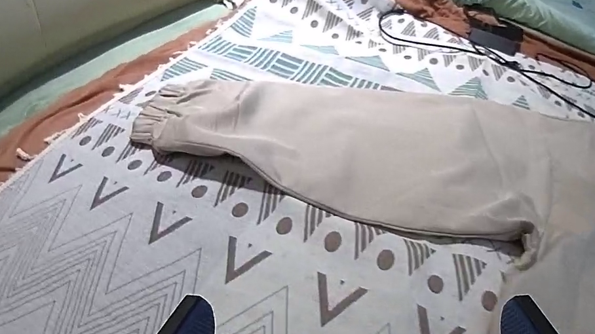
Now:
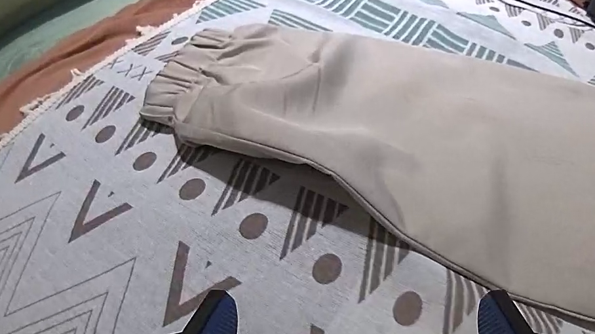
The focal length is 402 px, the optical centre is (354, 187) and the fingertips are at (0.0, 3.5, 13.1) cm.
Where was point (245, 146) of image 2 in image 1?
[194, 148]
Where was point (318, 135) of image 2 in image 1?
[236, 139]
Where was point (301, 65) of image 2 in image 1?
[228, 103]
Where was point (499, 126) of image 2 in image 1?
[363, 128]
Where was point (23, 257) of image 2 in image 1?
[59, 220]
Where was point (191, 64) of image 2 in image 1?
[160, 107]
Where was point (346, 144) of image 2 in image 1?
[250, 143]
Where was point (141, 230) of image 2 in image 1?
[135, 198]
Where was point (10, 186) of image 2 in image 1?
[44, 185]
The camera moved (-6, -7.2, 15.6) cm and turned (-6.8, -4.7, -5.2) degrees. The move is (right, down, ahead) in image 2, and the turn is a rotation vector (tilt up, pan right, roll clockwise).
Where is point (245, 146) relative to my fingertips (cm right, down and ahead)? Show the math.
Match in image 1: (194, 148)
Lens distortion: too large to triangulate
Estimated depth ~ 21.4 cm
Right of the camera = (x - centre x) * depth / focal length = (245 - 354) * 21.4 / 402 = -5.8 cm
Down from the camera = (y - centre y) * depth / focal length = (146 - 187) * 21.4 / 402 = -2.2 cm
Offset = (right, down, depth) - fingertips = (-5.8, -2.2, 21.4) - (0.0, 3.5, 13.1) = (-5.8, -5.7, 8.3) cm
Between the fingers? no
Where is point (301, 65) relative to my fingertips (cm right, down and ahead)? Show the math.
Match in image 1: (228, 103)
Lens distortion: too large to triangulate
Estimated depth ~ 29.3 cm
Right of the camera ~ -4.0 cm
Down from the camera ~ -9.2 cm
Offset = (right, down, depth) - fingertips = (-4.0, -9.2, 29.3) - (0.0, 3.5, 13.1) = (-4.0, -12.7, 16.2) cm
Between the fingers? no
